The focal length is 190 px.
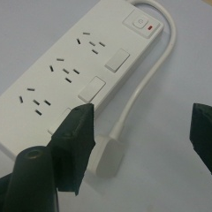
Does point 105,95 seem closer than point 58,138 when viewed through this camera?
No

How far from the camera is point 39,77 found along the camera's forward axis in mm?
206

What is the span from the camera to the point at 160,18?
10.10 inches

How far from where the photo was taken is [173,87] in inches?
8.76

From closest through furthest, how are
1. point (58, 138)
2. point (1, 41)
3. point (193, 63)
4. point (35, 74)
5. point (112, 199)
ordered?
point (58, 138), point (112, 199), point (35, 74), point (193, 63), point (1, 41)

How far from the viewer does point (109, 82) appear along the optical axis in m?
0.201

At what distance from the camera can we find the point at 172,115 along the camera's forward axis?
212 millimetres

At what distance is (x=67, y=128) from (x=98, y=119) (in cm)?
13.4

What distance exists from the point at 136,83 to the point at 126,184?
0.112m

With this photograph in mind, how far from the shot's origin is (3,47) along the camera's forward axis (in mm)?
251

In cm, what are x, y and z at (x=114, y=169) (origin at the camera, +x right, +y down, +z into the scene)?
(0.8, 6.1, 18.5)

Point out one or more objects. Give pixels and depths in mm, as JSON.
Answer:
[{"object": "rocker switch", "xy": [91, 88], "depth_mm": 199}]

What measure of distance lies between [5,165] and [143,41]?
197mm

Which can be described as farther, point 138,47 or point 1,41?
point 1,41

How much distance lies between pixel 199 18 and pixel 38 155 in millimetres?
277

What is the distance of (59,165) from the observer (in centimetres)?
7.6

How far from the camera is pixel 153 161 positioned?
0.645ft

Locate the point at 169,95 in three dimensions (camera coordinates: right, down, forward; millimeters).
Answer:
(75, -12, 219)
